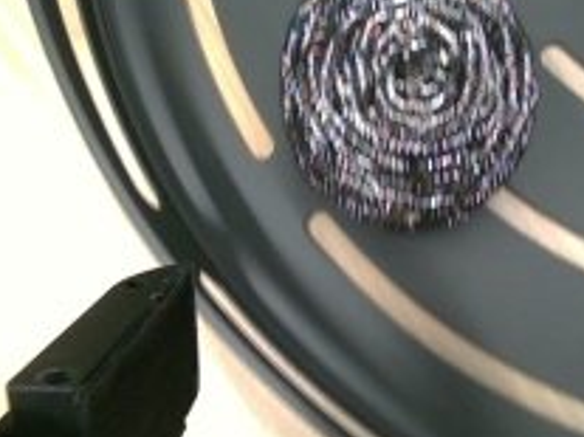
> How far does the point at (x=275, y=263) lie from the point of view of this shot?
6.8 inches.
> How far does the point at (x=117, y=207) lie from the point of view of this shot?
7.2 inches.
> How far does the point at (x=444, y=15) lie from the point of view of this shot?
5.3 inches.
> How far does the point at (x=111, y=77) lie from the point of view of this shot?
7.2 inches.
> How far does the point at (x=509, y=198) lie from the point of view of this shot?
6.5 inches.
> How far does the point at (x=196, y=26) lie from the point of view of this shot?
7.2 inches.
